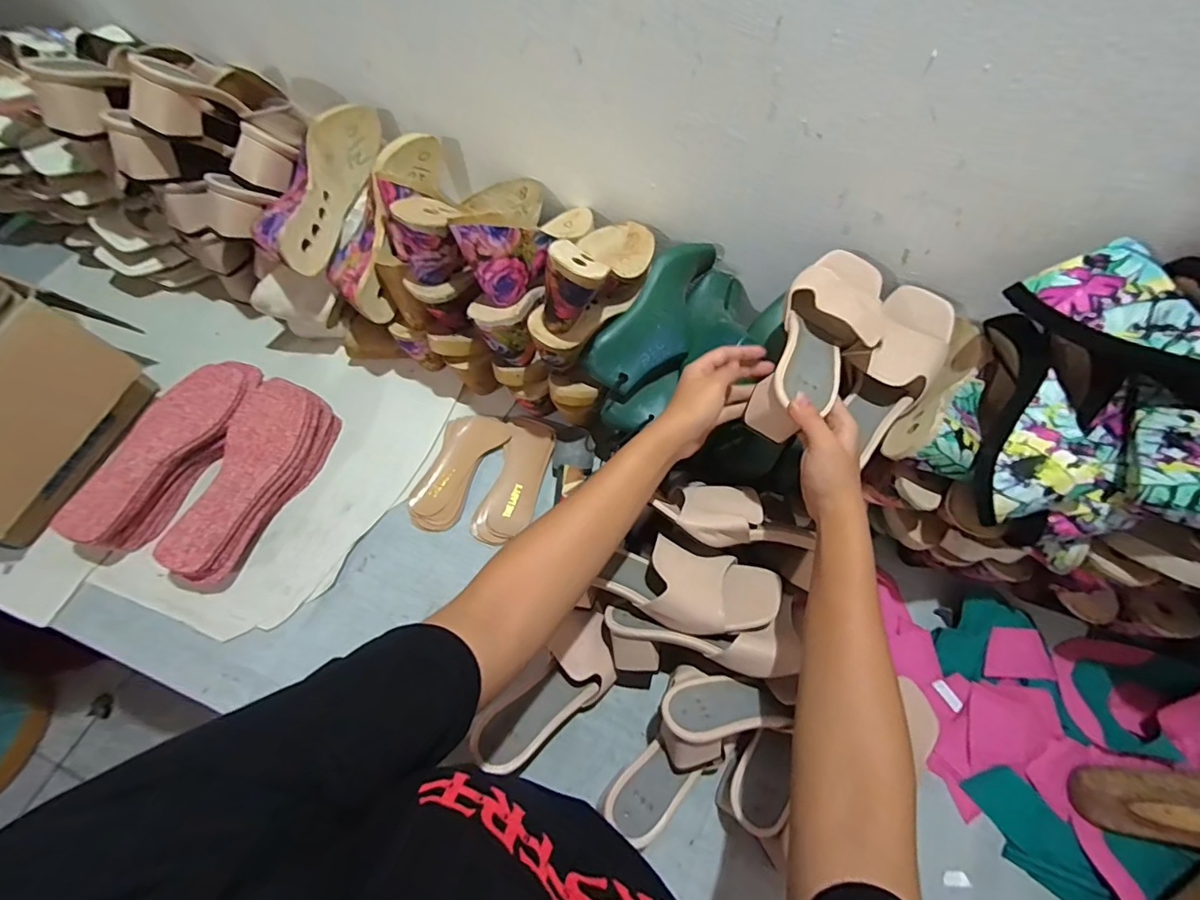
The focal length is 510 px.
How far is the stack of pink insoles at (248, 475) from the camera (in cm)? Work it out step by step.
Edges: (307, 389), (191, 585)
Actual span ≈ 27.7 cm
Span in the image = √((307 - 191)² + (585 - 389)²) = 228 px
Distance from the camera = focal length × actual span / span in the image = 510 × 27.7 / 228 = 62.0 cm
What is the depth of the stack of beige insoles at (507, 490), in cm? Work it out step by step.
Edges: (537, 421), (493, 545)
Actual span ≈ 17.3 cm
Span in the image = √((537 - 493)² + (545 - 421)²) = 132 px
Distance from the camera = focal length × actual span / span in the image = 510 × 17.3 / 132 = 66.8 cm
